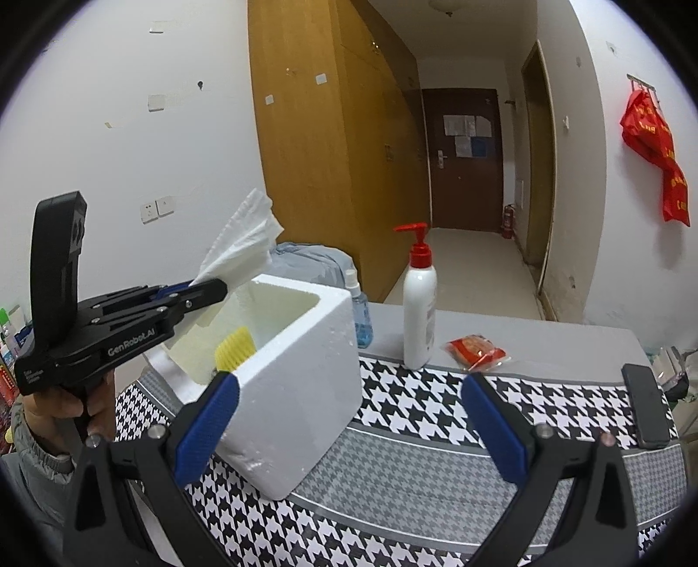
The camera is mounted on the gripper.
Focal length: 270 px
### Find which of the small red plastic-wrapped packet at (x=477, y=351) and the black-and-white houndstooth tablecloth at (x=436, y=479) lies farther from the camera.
The small red plastic-wrapped packet is further away.

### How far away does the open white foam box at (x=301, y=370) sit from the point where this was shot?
Somewhere near 20 centimeters.

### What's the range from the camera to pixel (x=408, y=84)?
Pixel (x=408, y=84) sits about 220 centimeters away.

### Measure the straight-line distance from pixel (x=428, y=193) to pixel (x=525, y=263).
It comes to 167 centimeters.

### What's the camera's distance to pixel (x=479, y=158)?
Approximately 291 centimeters.

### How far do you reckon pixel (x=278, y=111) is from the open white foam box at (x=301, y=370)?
157 centimeters or so.

